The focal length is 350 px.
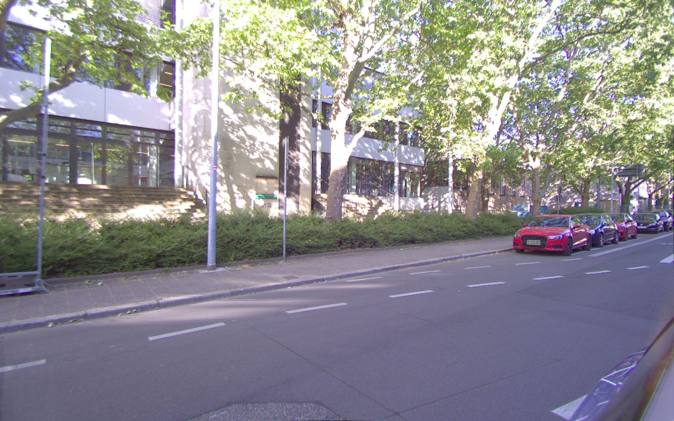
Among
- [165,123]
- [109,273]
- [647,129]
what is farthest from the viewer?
[647,129]

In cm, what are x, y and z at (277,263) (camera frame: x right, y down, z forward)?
(-140, 139, 882)

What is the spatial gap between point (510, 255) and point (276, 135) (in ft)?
40.5

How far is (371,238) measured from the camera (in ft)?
38.5

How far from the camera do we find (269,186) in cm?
1815

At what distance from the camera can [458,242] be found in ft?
47.4

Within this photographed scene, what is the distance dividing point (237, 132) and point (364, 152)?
47.1 feet

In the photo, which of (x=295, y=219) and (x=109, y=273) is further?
(x=295, y=219)

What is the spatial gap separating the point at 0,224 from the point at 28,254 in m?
0.95

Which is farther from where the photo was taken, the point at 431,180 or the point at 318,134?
the point at 431,180

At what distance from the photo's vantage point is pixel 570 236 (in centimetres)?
1206

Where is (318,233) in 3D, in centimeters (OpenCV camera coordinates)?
(-44, 80, 1073)

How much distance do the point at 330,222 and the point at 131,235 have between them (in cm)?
549

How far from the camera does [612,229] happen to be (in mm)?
15649

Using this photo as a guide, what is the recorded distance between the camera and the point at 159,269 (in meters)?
7.45

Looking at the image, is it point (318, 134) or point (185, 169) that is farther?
point (318, 134)

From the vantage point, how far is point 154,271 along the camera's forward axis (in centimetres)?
737

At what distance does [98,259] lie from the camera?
6881mm

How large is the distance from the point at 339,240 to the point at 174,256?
16.8ft

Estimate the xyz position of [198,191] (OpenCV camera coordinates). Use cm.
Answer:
(-636, -69, 1656)

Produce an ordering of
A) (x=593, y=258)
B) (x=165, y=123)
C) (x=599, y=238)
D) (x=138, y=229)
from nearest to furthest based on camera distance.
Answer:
(x=138, y=229) < (x=593, y=258) < (x=599, y=238) < (x=165, y=123)

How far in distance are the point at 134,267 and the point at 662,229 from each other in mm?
32391

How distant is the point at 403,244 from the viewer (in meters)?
12.8
